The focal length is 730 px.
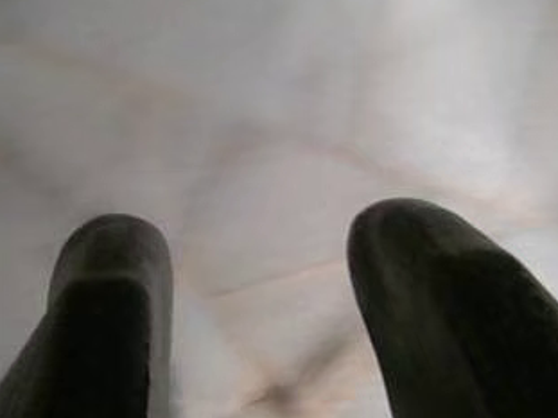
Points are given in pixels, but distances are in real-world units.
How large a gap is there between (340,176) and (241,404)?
21.3cm

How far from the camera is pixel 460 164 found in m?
0.660

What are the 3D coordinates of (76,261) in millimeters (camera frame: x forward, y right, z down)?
(81, -23, 6)

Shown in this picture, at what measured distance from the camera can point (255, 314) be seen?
62.1cm

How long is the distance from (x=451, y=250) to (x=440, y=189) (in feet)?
1.902

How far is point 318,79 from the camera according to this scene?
66.2 centimetres

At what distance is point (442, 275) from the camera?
79 millimetres

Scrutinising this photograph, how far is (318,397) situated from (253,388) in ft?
0.179

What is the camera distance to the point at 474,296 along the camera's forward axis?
0.241 ft

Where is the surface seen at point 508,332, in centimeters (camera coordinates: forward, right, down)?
(6.9, 2.1, 1.1)

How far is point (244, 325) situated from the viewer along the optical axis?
0.619m

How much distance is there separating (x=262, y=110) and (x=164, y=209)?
125 millimetres

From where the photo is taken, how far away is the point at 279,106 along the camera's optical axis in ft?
2.146

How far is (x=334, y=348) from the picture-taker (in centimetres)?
62.2

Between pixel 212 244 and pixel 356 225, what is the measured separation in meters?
0.525

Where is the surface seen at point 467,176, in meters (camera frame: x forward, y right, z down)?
(0.658, 0.161, -0.027)

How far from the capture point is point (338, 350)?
622 mm
